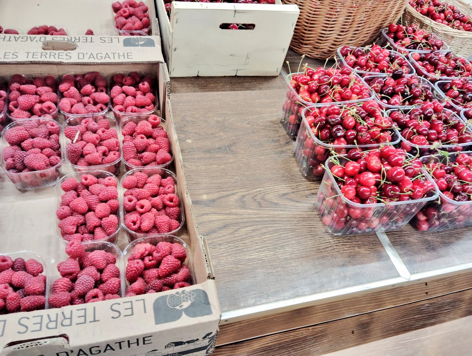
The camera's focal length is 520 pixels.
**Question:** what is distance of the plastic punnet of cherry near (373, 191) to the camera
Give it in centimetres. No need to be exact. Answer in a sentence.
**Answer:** The range from the camera to the plastic punnet of cherry near (373, 191) is 84 centimeters.

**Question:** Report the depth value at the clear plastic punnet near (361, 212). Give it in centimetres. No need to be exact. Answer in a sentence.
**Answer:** From where the picture was taken, the clear plastic punnet near (361, 212) is about 86 centimeters away.

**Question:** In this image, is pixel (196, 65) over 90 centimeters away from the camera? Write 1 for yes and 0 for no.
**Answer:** 1

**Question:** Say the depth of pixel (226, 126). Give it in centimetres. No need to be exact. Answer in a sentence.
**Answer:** The distance between the lens and pixel (226, 126) is 106 centimeters.

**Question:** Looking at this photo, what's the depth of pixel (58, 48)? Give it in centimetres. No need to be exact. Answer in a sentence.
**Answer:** The camera is separated from pixel (58, 48) by 103 centimeters.

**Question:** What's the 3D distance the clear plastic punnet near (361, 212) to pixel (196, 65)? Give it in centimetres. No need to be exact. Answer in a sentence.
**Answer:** The direct distance between the clear plastic punnet near (361, 212) and pixel (196, 65) works out to 50 centimeters.

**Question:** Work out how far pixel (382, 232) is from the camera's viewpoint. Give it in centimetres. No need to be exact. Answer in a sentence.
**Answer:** The estimated depth of pixel (382, 232) from the camera is 93 centimeters.

